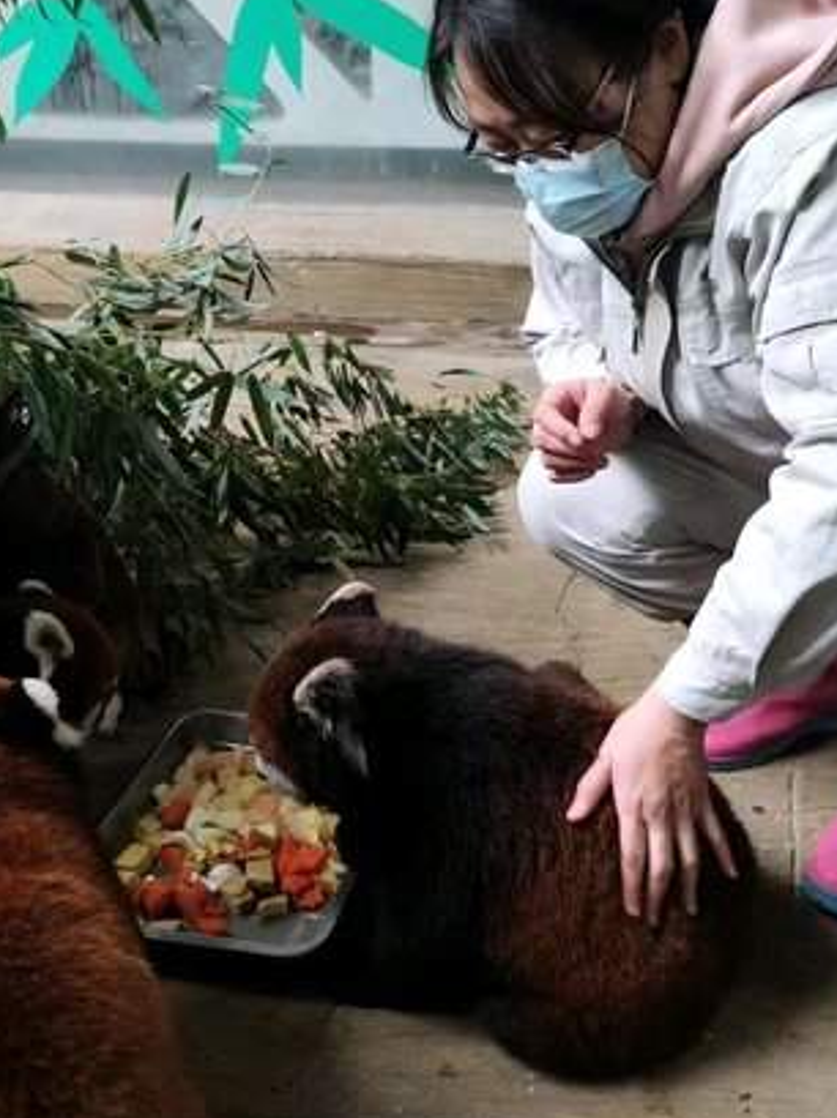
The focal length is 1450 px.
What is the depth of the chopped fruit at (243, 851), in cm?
206.8
